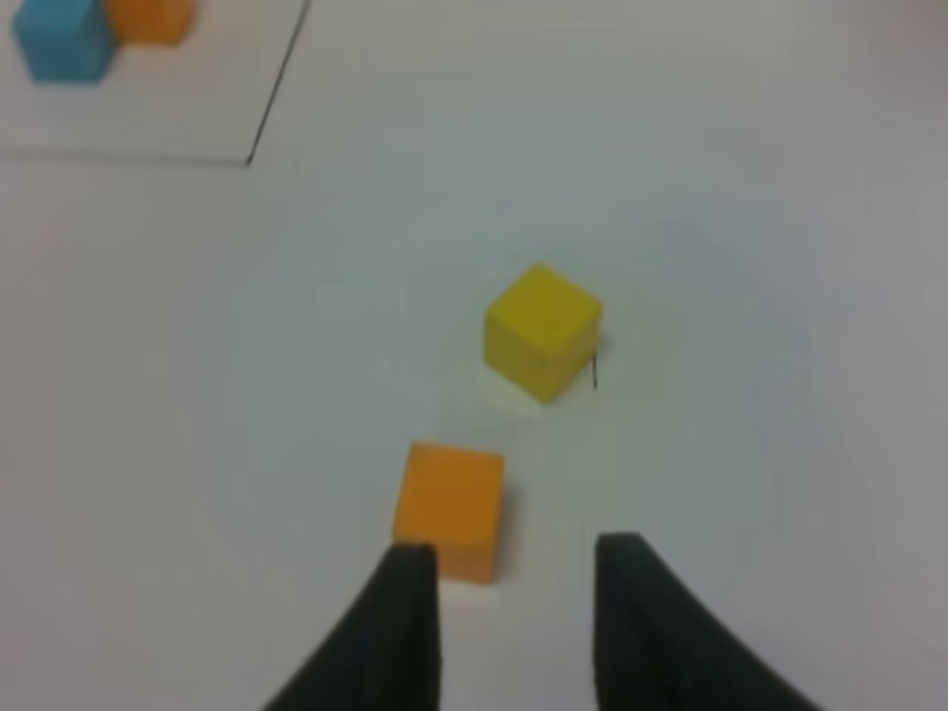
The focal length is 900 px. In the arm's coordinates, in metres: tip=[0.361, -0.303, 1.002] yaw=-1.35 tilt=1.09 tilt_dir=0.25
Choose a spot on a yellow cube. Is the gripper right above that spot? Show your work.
Yellow cube: at (541, 331)
Spot straight below the gripper: below the picture
Error right in the picture ≈ 0.026 m
Error up in the picture ≈ 0.217 m
Picture right, in the arm's axes = (cos(yaw), sin(yaw)) = (cos(-1.35), sin(-1.35)) = (0.219, -0.976)
Picture up, in the arm's axes = (-sin(yaw), cos(yaw)) = (0.976, 0.219)
Move = error right × picture right + error up × picture up = 0.026 × (0.219, -0.976) + 0.217 × (0.976, 0.219) = (0.217, 0.022) m
Target = tip + move = (0.361, -0.303) + (0.217, 0.022) = (0.578, -0.281) m
Length of the move = √(0.217² + 0.022²) = 0.218 m
Lined up (within 0.02 m)? 0.218 ≥ 0.02, so no
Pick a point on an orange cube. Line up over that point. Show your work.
Orange cube: at (448, 508)
Spot straight below the gripper: below the picture
Error right in the picture ≈ -0.017 m
Error up in the picture ≈ 0.130 m
Picture right, in the arm's axes = (cos(yaw), sin(yaw)) = (cos(-1.35), sin(-1.35)) = (0.219, -0.976)
Picture up, in the arm's axes = (-sin(yaw), cos(yaw)) = (0.976, 0.219)
Move = error right × picture right + error up × picture up = -0.017 × (0.219, -0.976) + 0.130 × (0.976, 0.219) = (0.123, 0.045) m
Target = tip + move = (0.361, -0.303) + (0.123, 0.045) = (0.484, -0.258) m
Length of the move = √(0.123² + 0.045²) = 0.131 m
Lined up already (within 0.02 m)? 0.131 ≥ 0.02, so no
